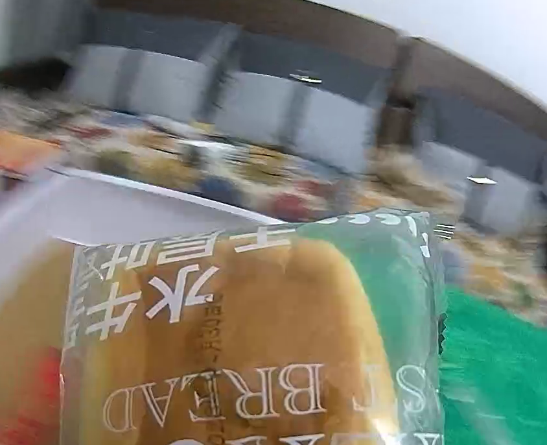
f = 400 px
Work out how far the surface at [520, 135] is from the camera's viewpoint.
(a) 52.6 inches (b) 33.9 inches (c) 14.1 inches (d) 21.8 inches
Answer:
(a) 52.6 inches
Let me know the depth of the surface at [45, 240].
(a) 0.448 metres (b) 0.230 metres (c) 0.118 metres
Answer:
(a) 0.448 metres
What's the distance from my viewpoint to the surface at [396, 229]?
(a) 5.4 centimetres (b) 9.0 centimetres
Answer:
(b) 9.0 centimetres
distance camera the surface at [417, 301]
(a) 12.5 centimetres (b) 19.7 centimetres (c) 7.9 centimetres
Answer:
(c) 7.9 centimetres
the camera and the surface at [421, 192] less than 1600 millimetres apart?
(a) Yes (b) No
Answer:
(a) Yes
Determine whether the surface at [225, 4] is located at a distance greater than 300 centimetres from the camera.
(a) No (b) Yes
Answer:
(a) No
